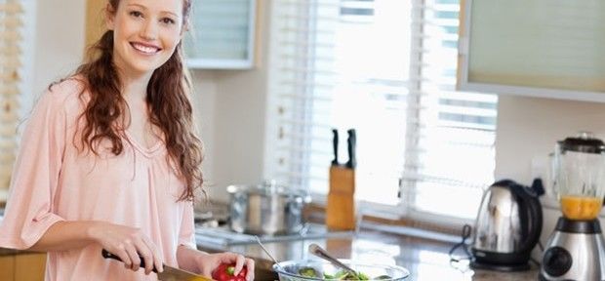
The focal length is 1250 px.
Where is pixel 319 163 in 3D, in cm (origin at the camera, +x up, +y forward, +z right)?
(-8, 443, 6)

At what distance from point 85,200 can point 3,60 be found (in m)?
1.95

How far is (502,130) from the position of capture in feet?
12.3

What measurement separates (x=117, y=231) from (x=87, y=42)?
6.63ft

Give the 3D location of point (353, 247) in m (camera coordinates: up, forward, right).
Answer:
(-0.33, 3.80, 0.16)

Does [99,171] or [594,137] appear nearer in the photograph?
[99,171]

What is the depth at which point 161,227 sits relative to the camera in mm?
2471

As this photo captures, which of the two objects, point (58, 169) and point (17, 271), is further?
point (17, 271)

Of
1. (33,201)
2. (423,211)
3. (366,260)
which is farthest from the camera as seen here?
(423,211)

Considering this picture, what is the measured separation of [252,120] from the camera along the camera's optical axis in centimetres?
454

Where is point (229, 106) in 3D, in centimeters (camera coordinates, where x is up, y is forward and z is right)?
(12, 462, -27)

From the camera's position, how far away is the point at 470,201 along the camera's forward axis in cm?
393

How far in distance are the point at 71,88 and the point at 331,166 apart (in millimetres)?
1848

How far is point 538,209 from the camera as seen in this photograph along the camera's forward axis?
3555mm

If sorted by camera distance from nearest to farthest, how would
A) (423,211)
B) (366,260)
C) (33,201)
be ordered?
1. (33,201)
2. (366,260)
3. (423,211)

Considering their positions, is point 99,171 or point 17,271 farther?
point 17,271

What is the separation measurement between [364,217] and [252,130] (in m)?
0.58

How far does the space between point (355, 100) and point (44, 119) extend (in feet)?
6.90

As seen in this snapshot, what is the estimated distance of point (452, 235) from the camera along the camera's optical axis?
13.0 feet

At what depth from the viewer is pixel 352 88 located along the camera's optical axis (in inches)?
169

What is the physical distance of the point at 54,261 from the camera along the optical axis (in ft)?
7.90

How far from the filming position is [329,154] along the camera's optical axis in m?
4.39

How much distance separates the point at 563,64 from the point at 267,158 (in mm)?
1497
